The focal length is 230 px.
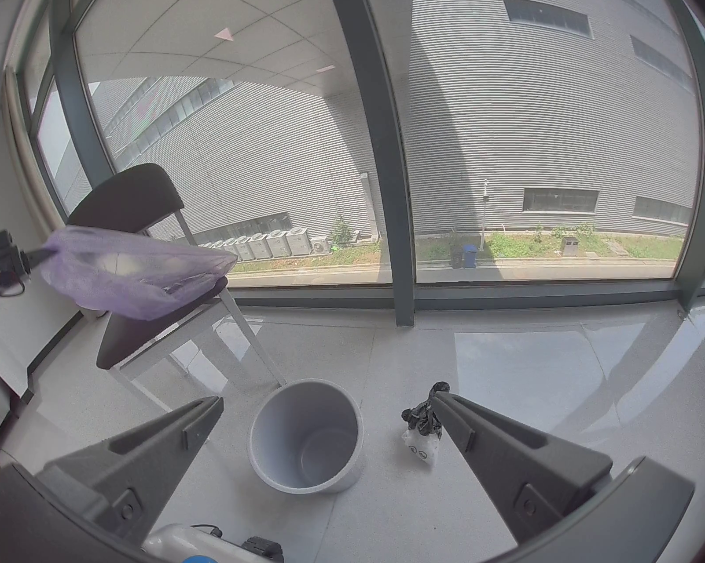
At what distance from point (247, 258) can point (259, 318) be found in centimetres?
29.8

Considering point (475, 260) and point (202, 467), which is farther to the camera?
point (475, 260)

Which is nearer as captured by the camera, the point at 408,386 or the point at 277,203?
the point at 408,386

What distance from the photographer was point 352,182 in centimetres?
72.7

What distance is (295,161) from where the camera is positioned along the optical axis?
710 millimetres

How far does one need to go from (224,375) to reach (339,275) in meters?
0.630

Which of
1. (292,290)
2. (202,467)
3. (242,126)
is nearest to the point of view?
(202,467)

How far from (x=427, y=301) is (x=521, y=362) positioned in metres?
0.385

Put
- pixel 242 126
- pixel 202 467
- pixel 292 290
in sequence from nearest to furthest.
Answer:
pixel 202 467, pixel 242 126, pixel 292 290

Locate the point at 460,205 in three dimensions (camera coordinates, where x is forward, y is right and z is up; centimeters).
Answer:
(69.3, 35.2, 24.2)

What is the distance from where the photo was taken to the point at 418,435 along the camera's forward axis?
1.501ft

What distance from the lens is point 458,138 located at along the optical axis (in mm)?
571

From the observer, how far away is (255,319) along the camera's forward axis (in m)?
1.018

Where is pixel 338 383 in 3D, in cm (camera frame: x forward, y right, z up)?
(69.3, -4.1, -32.5)

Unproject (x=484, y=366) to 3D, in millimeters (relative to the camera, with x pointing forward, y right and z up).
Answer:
(633, 411, -255)

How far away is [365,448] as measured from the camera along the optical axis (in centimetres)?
51.2

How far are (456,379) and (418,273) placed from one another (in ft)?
1.355

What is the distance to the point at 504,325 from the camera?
731mm

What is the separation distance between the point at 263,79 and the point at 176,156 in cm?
53.8

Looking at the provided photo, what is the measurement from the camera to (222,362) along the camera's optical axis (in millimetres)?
827

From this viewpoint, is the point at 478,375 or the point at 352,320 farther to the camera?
the point at 352,320

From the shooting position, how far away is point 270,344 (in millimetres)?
872

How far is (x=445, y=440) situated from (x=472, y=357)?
0.901 ft
